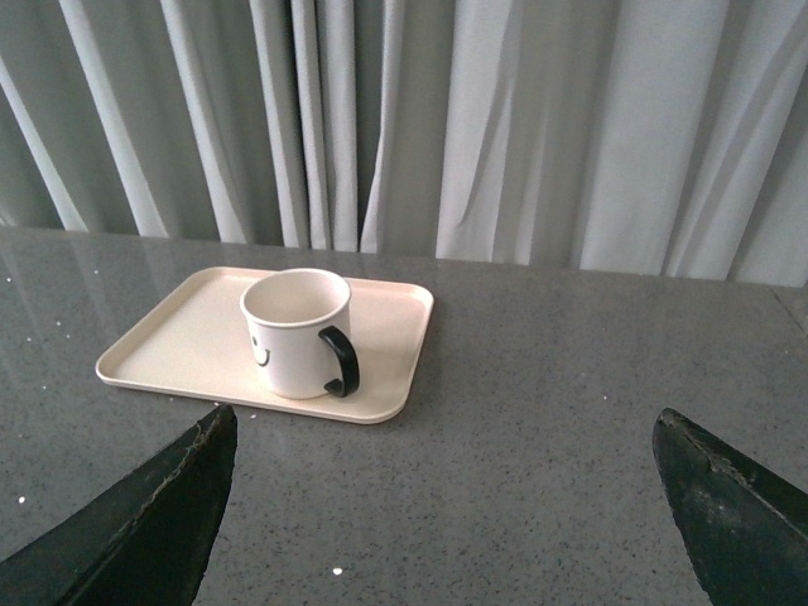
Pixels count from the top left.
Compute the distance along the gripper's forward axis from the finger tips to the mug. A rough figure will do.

0.26 m

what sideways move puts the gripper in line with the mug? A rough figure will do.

left: 0.09 m

